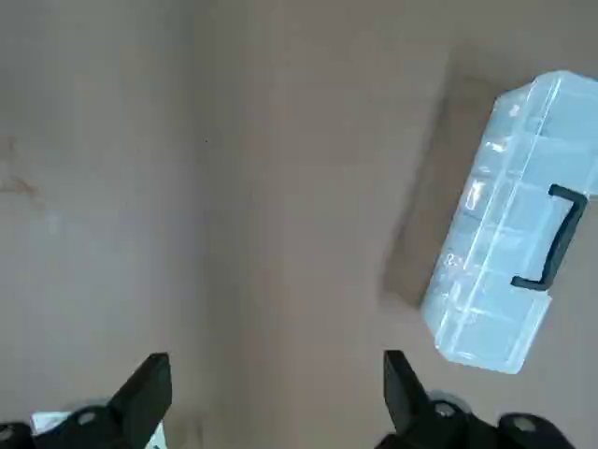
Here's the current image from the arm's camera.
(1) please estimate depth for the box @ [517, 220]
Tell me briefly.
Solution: From the lens, the box @ [517, 220] is about 18.1 inches away.
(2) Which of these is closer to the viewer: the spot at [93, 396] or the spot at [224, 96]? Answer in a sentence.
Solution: Of the spot at [224, 96] and the spot at [93, 396], the one nearer the lens is the spot at [224, 96].
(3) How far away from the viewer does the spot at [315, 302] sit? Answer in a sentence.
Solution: The distance from the camera to the spot at [315, 302] is 22.5 inches.
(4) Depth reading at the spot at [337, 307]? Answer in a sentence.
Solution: Seen from the camera, the spot at [337, 307] lies at a depth of 22.6 inches.
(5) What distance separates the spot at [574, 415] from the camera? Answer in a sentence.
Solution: Relative to the camera, the spot at [574, 415] sits at a depth of 23.9 inches.
